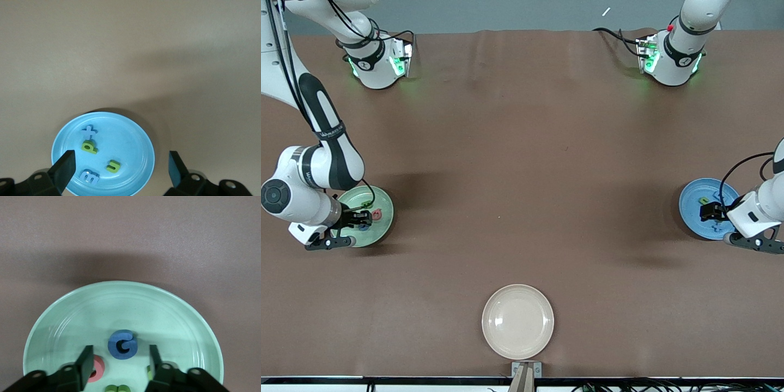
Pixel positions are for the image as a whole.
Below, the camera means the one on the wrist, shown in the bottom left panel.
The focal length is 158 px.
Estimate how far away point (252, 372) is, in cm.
17.7
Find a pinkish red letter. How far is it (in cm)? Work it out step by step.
Location: (98, 368)
Edge pixels: (94, 381), (101, 357)
Size in the image = √((101 − 94)² + (381 − 357)²) = 25 px
Actual size ≈ 2.8 cm
Distance from the camera = focal length × actual size / size in the image = 158 × 2.8 / 25 = 17.7 cm
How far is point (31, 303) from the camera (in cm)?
17.0
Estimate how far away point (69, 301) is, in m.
0.146
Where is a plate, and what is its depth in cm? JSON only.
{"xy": [122, 306], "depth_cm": 16.1}
